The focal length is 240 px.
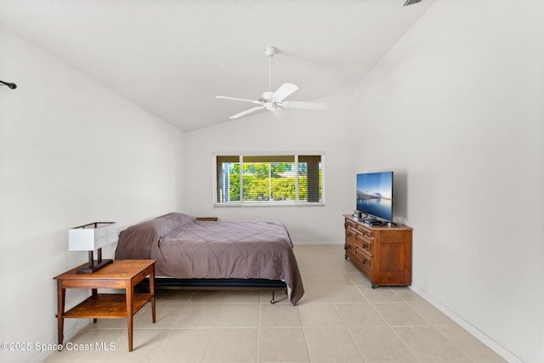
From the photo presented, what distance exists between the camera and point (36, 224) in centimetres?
186

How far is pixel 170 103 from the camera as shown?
357cm

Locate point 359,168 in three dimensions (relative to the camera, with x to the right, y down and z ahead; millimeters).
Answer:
(1777, -258, 4781)

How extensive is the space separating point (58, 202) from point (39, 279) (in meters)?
0.62

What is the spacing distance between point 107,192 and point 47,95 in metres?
1.13

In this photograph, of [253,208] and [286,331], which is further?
[253,208]

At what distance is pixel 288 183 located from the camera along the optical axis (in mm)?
5379

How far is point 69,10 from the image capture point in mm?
1556

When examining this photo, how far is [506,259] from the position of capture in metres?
1.86

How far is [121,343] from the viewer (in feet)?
6.87

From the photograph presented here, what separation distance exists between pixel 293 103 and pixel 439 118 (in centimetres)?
159

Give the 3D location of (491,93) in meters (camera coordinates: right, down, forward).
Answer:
(1.83, -0.74, 1.97)

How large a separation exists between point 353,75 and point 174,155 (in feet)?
12.1

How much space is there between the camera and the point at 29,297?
1.79 m

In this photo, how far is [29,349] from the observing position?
1778mm

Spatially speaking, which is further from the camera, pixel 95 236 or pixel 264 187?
pixel 264 187

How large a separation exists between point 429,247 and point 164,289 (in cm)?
329

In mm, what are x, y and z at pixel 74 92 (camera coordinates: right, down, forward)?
(-1876, -847, 2246)

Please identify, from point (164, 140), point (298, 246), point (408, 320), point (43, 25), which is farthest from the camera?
point (298, 246)

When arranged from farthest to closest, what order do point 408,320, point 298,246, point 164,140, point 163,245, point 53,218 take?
point 298,246 > point 164,140 > point 163,245 > point 408,320 > point 53,218

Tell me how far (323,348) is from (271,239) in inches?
49.8

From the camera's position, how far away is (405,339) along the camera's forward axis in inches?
83.1

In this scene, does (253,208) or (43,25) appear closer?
(43,25)
